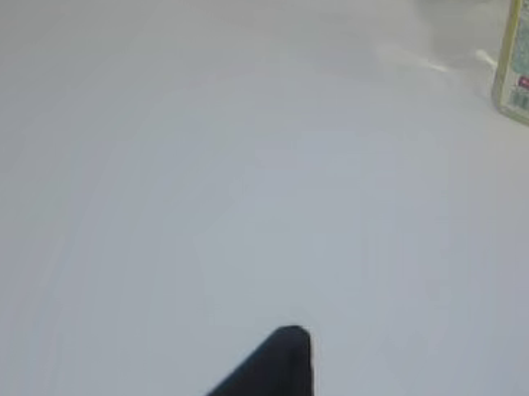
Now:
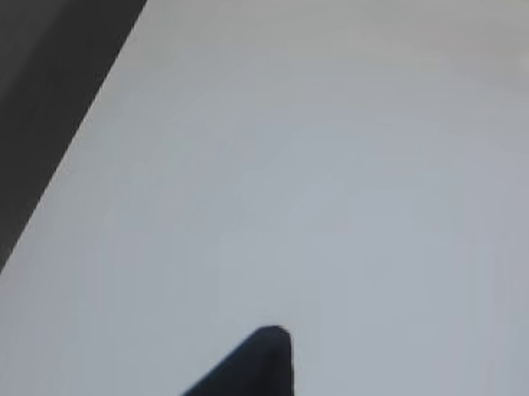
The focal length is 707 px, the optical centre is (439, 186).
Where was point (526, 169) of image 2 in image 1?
[387, 160]
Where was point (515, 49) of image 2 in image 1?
[368, 40]
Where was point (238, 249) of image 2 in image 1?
[77, 267]
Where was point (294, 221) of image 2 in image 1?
[141, 231]
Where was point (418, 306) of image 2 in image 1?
[284, 309]
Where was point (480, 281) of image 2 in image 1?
[347, 278]
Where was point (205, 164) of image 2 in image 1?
[32, 176]
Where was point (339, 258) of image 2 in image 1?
[194, 267]
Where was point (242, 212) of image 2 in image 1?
[80, 226]
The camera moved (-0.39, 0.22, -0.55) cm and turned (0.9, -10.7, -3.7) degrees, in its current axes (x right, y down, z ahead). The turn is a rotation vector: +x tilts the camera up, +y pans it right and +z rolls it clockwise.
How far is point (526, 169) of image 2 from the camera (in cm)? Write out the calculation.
Match in image 1: (387, 160)
Lens distortion: small
Without the rotation = (387, 160) rotated by (-0.9, 10.7, 3.7) degrees = (521, 172)
Parallax in x = 521 - 526 = -5 px, too small to triangulate
Depth: about 44.3 cm
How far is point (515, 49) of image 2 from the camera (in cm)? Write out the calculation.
Match in image 1: (368, 40)
Lens distortion: small
Without the rotation = (368, 40) rotated by (-0.9, 10.7, 3.7) degrees = (510, 52)
Parallax in x = 510 - 515 = -5 px, too small to triangulate
Depth: about 51.4 cm
